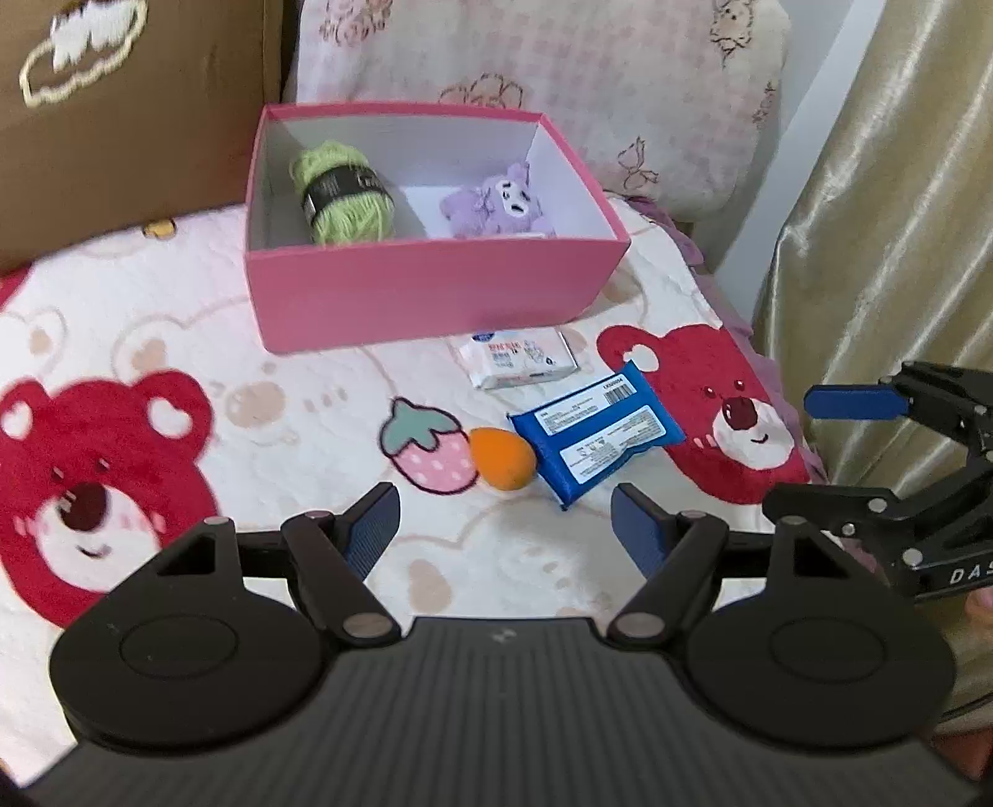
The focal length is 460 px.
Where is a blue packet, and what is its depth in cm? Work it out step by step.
Location: (581, 435)
Endpoints: (575, 391), (619, 467)
Span in the image = √((619 − 575)² + (467 − 391)²) = 88 px
Actual span ≈ 7.2 cm
Distance from the camera = focal length × actual span ÷ span in the image = 460 × 7.2 ÷ 88 = 37.6 cm
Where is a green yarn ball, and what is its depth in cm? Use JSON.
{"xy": [363, 216], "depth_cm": 35.3}
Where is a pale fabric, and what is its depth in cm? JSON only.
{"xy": [660, 90], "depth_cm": 44.6}
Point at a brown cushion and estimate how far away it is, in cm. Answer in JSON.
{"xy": [143, 133], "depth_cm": 27.6}
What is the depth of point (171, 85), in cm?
26.1
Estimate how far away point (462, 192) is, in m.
0.44
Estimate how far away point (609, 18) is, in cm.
36.6
